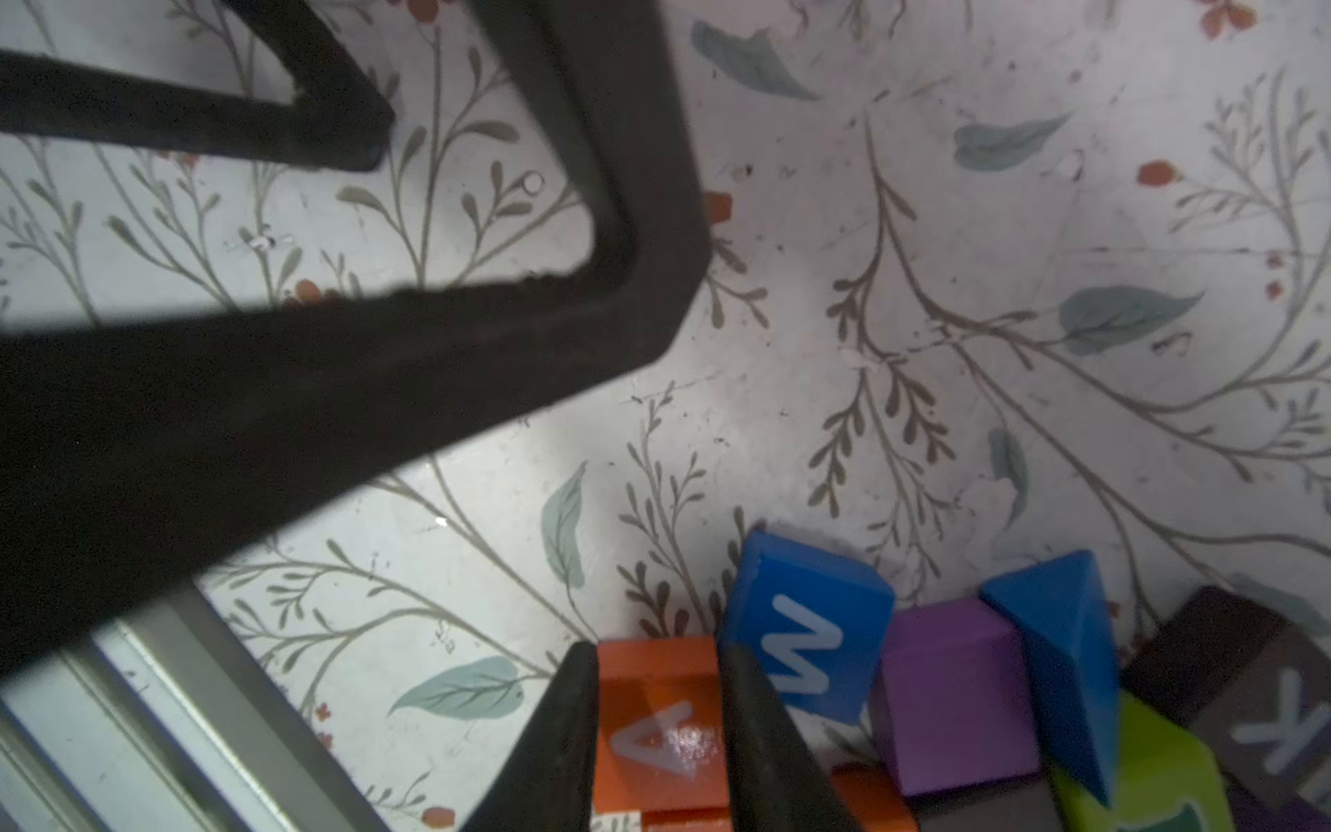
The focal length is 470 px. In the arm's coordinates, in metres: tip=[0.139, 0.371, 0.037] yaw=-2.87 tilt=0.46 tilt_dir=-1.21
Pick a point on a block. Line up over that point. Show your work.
Block: at (659, 728)
Spot straight below the gripper: (663, 658)
Offset right in the picture: about -0.001 m
Offset up in the picture: about -0.013 m
Picture right, in the arm's axes = (cos(yaw), sin(yaw)) = (cos(-2.87), sin(-2.87)) = (-0.963, -0.268)
Picture up, in the arm's axes = (-sin(yaw), cos(yaw)) = (0.268, -0.963)
Move = offset right * picture right + offset up * picture up = -0.001 * (-0.963, -0.268) + (-0.013) * (0.268, -0.963) = (-0.003, 0.013) m
Goal = tip + move = (0.139, 0.371) + (-0.003, 0.013) = (0.136, 0.384) m
Length of the move = sqrt((-0.003)^2 + 0.013^2) = 0.013 m
Lined up before the move (within 0.02 m)? 0.013 < 0.02, so yes
